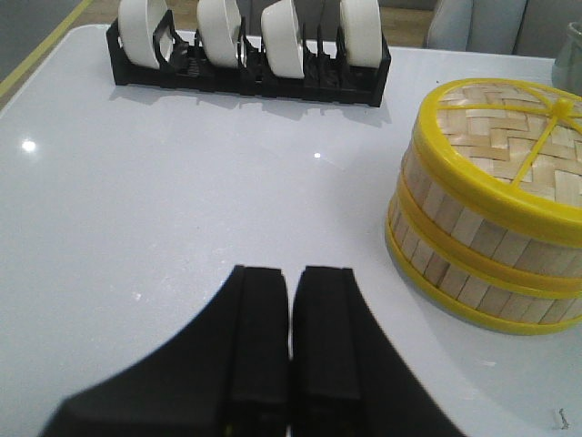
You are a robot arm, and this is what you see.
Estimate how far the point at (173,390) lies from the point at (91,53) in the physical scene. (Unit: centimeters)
Roughly 78.1 centimeters

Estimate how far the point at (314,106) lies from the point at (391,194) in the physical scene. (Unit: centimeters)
Roughly 21.1 centimeters

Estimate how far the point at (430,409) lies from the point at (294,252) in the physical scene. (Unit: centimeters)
Roughly 38.8 centimeters

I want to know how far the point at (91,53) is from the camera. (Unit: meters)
Roughly 0.733 meters

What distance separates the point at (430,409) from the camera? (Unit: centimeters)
Roughly 6.9 centimeters

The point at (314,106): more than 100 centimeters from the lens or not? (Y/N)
N

